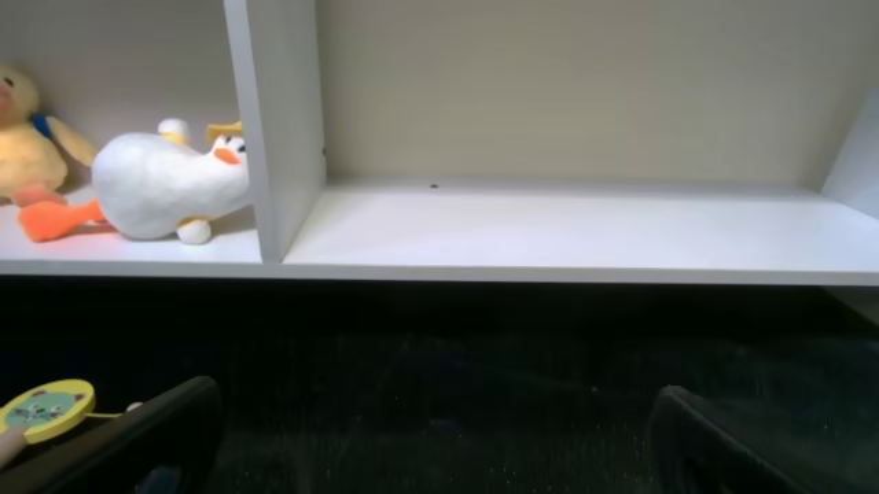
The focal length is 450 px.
To grasp the white goose plush at (x=169, y=187), the jaws have to slide left.
